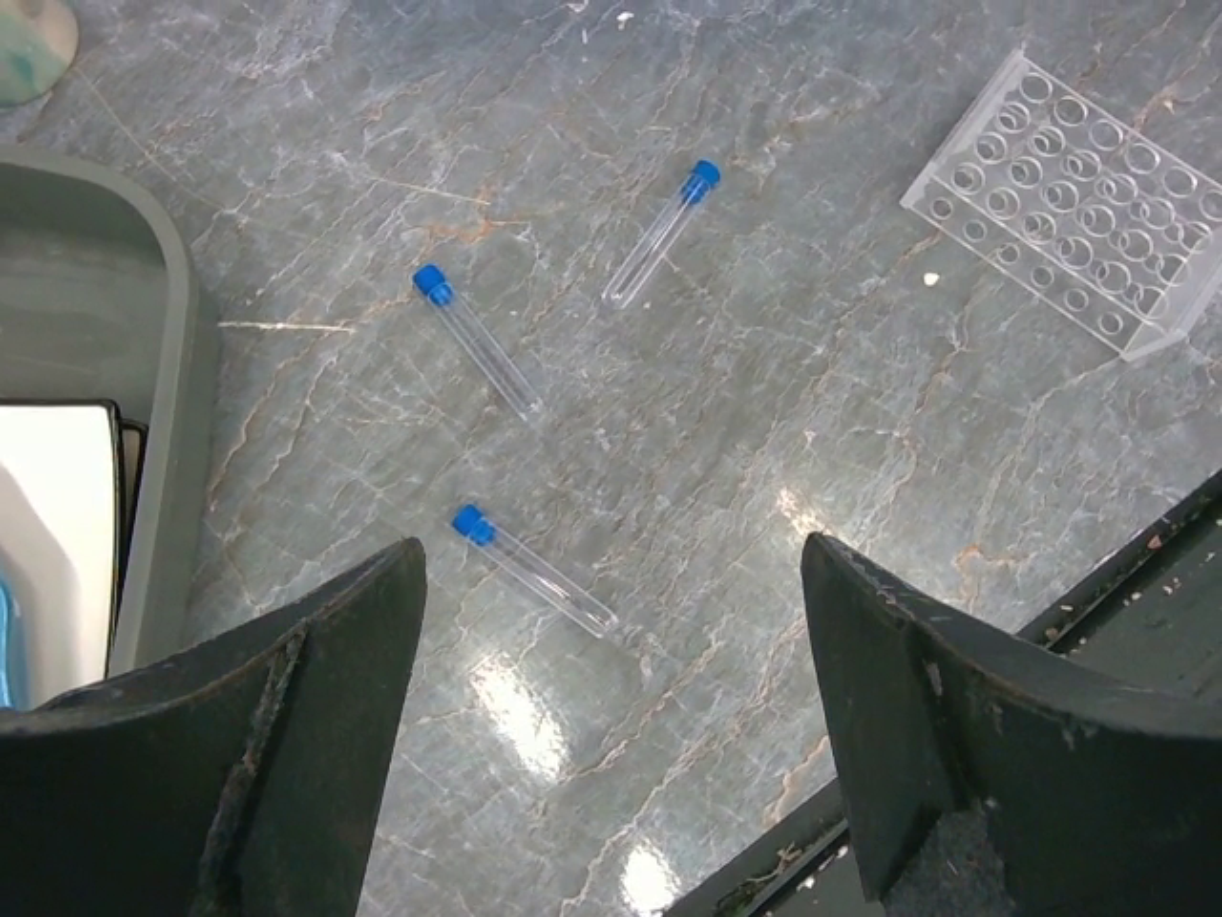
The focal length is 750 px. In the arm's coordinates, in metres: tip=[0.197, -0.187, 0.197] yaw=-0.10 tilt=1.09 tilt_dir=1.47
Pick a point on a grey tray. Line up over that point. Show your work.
Grey tray: pixel (104, 316)
Spot straight below the gripper: (621, 590)
Offset right in the image ≈ -0.242 m
Offset up in the image ≈ 0.129 m
Image right, in the arm's axes = (cos(yaw), sin(yaw)) = (cos(-0.10), sin(-0.10)) = (0.995, -0.100)
Image up, in the arm's axes = (-sin(yaw), cos(yaw)) = (0.100, 0.995)
Move = offset right × image right + offset up × image up = -0.242 × (0.995, -0.100) + 0.129 × (0.100, 0.995) = (-0.228, 0.153) m
Goal = tip + move = (0.197, -0.187) + (-0.228, 0.153) = (-0.031, -0.034) m
Distance to move = √((-0.228)² + 0.153²) = 0.275 m
Lined up to begin with (within 0.02 m)? 0.275 ≥ 0.02, so no
